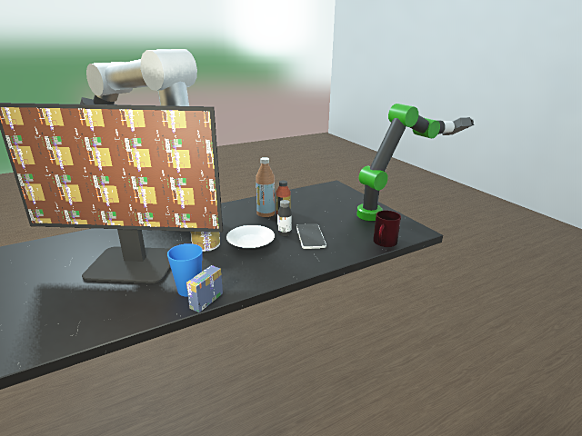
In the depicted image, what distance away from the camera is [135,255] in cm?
109.0

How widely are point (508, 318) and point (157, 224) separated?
7.120ft

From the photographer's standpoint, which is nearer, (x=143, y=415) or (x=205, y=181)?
(x=205, y=181)

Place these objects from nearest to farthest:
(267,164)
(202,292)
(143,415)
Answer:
(202,292)
(267,164)
(143,415)

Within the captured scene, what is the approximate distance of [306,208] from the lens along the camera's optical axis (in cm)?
146.3

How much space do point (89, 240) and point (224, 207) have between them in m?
0.462

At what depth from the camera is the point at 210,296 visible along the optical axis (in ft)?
3.081

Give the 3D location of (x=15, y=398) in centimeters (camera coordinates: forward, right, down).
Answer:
(178.5, -125.7, 82.5)

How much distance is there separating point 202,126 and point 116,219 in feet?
1.159

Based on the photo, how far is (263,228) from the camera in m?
1.269

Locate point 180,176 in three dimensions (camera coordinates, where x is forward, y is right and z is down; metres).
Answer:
(0.971, -0.275, -0.103)

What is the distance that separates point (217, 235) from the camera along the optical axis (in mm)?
1171

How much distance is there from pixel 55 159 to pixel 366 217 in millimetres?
943

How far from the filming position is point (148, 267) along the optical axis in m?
1.070

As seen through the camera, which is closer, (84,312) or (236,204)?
(84,312)

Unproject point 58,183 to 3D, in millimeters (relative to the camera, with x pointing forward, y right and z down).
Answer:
(994, -591, -89)

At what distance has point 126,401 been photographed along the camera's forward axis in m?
1.778

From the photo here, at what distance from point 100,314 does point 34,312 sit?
0.519 ft

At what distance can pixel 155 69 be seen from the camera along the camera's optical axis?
1103mm

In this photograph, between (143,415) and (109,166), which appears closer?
(109,166)

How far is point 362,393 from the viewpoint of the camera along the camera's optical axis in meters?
1.827

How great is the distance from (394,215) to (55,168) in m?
0.955

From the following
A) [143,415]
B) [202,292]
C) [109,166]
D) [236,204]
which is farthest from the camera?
[143,415]
